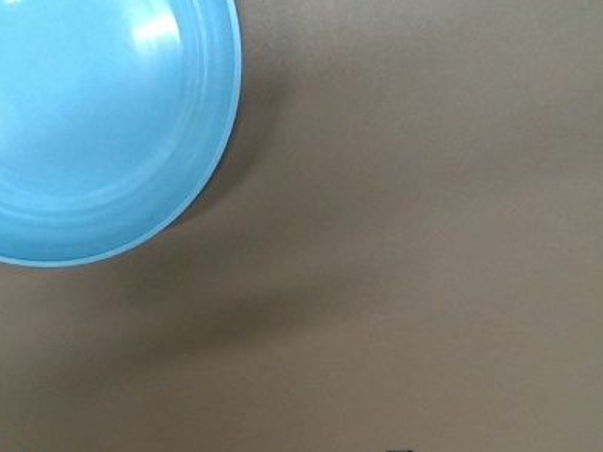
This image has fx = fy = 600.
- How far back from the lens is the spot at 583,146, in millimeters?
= 304
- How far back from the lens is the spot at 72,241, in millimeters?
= 295
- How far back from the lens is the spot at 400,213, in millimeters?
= 312
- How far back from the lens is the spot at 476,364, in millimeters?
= 339
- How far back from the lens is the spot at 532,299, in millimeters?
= 328
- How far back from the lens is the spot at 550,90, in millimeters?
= 295
